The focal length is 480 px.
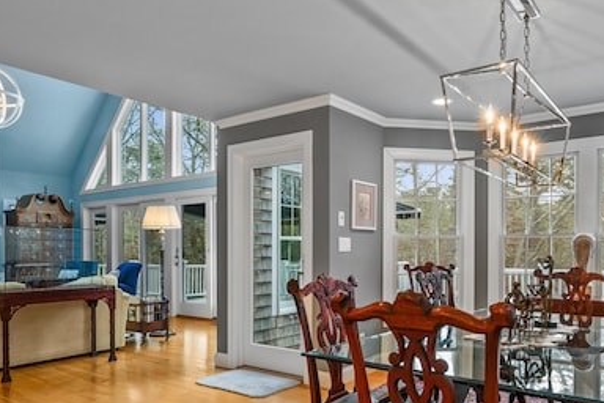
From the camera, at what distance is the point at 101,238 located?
33.3ft

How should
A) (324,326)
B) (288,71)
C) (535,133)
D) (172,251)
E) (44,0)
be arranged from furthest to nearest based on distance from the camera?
(172,251) > (535,133) > (288,71) > (44,0) > (324,326)

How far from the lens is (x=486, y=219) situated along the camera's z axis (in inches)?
177

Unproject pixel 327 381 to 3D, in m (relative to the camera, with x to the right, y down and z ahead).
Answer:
(0.23, 1.58, 4.09)

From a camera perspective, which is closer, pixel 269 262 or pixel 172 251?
pixel 269 262

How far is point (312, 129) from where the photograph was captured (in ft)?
13.9

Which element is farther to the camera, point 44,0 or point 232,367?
point 232,367

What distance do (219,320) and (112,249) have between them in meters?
5.65

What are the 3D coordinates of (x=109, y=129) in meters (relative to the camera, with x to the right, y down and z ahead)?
(-3.67, -1.33, 10.28)

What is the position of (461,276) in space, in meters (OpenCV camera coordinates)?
(1.57, 0.73, 4.52)

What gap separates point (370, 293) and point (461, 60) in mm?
2217

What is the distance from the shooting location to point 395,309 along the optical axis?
1268 millimetres

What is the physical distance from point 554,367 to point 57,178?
36.5 feet

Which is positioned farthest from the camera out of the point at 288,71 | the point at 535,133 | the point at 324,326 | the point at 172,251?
the point at 172,251

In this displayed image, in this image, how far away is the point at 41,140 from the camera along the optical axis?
1019cm

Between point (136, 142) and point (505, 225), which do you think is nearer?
point (505, 225)

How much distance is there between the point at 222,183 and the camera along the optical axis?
4966 millimetres

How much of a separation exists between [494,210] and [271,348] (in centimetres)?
252

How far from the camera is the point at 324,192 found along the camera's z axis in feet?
13.4

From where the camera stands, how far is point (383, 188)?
4651 millimetres

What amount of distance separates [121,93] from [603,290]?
453cm

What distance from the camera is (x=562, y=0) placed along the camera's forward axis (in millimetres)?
2403

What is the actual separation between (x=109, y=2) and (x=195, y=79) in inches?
45.4
